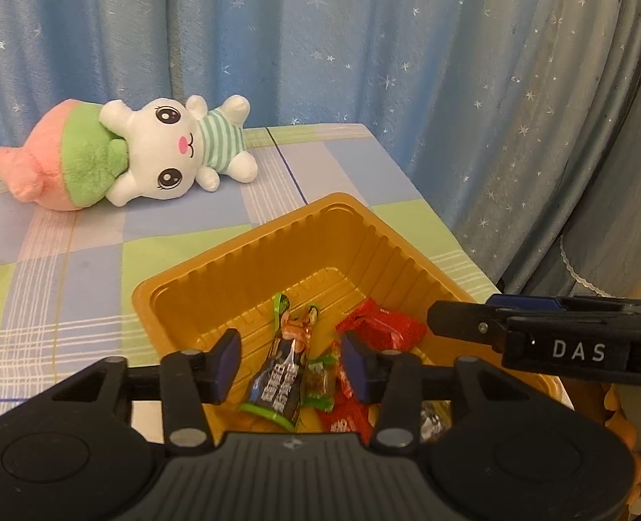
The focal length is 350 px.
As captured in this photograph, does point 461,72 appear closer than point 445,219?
Yes

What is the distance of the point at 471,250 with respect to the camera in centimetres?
125.8

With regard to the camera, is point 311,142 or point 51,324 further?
point 311,142

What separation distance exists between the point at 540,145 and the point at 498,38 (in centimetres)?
49.1

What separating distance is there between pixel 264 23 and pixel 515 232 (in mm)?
1061

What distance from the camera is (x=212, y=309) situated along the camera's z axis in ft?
0.916

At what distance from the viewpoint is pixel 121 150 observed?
0.342 m

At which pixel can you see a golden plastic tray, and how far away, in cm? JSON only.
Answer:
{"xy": [254, 254], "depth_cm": 28.5}

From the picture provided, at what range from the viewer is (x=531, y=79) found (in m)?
0.776

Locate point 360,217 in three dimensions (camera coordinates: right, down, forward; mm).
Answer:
(36, -38, 315)

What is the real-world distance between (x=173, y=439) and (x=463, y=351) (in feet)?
0.847

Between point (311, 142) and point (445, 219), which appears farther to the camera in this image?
point (445, 219)

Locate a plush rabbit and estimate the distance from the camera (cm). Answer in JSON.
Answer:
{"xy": [168, 154], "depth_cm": 35.5}

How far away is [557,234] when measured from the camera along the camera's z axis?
1072mm

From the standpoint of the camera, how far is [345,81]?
0.572 metres

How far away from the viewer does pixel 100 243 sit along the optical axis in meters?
0.341

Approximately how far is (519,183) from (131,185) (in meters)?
1.114

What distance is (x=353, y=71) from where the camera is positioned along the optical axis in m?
0.561

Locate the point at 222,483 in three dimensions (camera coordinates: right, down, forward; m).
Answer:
(-0.015, 0.037, 0.048)
